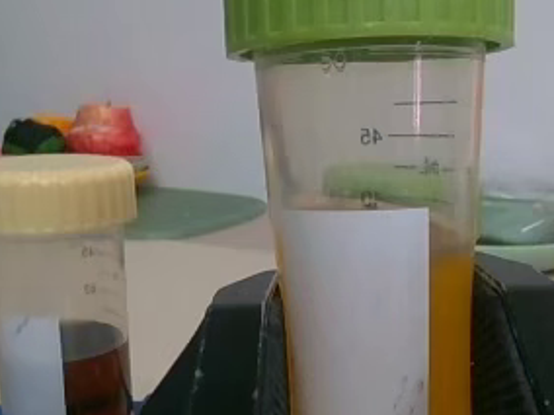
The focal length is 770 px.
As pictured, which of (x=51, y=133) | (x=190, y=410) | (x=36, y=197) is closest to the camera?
(x=190, y=410)

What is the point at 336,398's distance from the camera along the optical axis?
8.6 cm

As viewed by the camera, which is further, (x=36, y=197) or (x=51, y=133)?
(x=51, y=133)

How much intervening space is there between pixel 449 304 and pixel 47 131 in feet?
2.349

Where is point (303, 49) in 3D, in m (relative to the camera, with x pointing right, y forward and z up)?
(0.003, 0.082, 0.016)

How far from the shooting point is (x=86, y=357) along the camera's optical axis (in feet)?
0.521

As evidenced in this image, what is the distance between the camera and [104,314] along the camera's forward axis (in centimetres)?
16.0

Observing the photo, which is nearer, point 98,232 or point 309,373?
point 309,373

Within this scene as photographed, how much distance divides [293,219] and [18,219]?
8.1 cm

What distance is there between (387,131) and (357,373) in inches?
1.06

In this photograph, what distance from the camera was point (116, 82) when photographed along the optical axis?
836 millimetres

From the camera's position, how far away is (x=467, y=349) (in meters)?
0.090

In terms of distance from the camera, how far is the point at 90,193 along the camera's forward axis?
6.05 inches

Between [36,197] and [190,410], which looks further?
[36,197]

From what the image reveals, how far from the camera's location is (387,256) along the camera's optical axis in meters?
0.083

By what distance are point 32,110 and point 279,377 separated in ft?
2.820

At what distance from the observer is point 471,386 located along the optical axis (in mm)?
93

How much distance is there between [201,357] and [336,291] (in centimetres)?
1.7

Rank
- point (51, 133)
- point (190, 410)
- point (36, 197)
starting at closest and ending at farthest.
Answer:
point (190, 410) < point (36, 197) < point (51, 133)

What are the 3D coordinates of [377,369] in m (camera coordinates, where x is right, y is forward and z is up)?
(0.011, 0.085, -0.018)

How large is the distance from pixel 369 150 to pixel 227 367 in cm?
2.7

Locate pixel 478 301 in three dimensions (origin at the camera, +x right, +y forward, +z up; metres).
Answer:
(0.025, 0.092, -0.011)

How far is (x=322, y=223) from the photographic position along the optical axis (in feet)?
0.279
